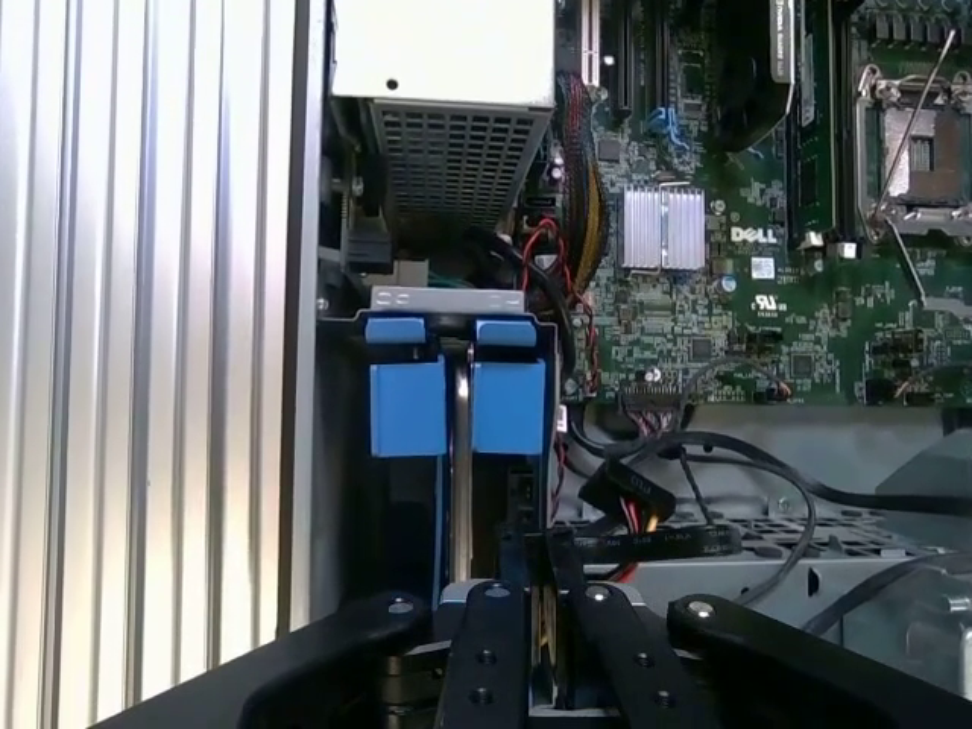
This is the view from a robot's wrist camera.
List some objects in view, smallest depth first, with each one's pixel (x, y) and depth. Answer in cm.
- silver heatsink: [457, 99], 16.7 cm
- black cable: [872, 582], 22.0 cm
- black cable: [799, 550], 23.9 cm
- black cable: [617, 450], 31.1 cm
- blue wire: [661, 120], 31.4 cm
- red wire: [591, 336], 31.5 cm
- silver heatsink: [662, 227], 31.7 cm
- black cable: [690, 388], 31.7 cm
- black cable: [713, 441], 32.2 cm
- green motherboard: [788, 283], 33.0 cm
- metal CPU socket: [915, 163], 33.8 cm

